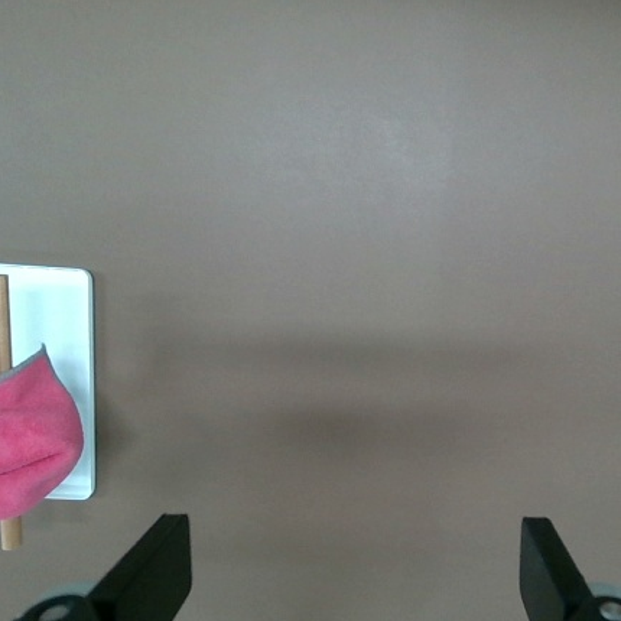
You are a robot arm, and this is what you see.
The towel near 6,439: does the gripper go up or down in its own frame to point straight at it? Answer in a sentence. In the gripper frame, the vertical direction toward the towel near 6,439 is down.
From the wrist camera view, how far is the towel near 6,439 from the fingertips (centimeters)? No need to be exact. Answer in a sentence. The towel near 6,439 sits 41 centimeters from the gripper's fingertips.
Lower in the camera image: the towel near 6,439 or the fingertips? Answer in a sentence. The fingertips are lower in the camera image.
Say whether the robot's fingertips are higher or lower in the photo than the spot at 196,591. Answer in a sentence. The robot's fingertips are higher in the photo.
